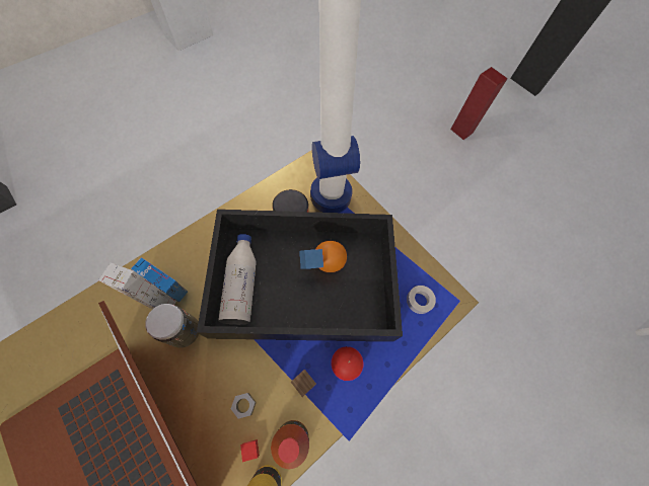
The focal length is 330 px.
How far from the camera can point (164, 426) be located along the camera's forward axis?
434mm

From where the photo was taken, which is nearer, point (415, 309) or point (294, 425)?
point (294, 425)

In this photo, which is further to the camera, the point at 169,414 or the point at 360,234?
the point at 360,234

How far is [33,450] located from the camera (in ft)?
1.89

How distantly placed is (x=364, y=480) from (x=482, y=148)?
1.69 meters

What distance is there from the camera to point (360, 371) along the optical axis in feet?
2.04

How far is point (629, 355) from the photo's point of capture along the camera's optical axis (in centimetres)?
140.4

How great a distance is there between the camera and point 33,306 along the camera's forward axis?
1.38 metres

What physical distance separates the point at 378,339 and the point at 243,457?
317mm

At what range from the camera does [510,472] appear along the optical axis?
3.970 ft

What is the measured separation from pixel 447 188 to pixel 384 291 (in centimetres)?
117.3

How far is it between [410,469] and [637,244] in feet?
5.02

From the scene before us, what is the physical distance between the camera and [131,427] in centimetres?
59.4

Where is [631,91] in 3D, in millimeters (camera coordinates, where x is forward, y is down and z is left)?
(2083, -951, -1924)

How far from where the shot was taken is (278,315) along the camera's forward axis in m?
0.70

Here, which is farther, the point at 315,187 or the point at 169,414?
the point at 315,187

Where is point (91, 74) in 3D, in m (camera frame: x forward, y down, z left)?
(1.930, -0.982, 1.353)
